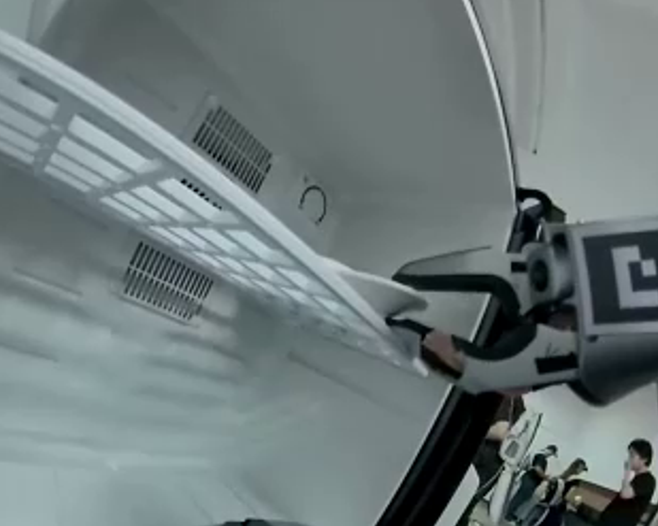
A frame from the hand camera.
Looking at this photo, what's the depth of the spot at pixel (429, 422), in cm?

28 cm

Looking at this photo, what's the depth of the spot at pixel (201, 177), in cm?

10 cm

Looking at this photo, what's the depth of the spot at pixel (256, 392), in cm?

37 cm

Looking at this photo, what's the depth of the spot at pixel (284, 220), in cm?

38 cm

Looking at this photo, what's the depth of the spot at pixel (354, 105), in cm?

30 cm

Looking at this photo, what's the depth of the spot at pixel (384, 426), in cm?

29 cm

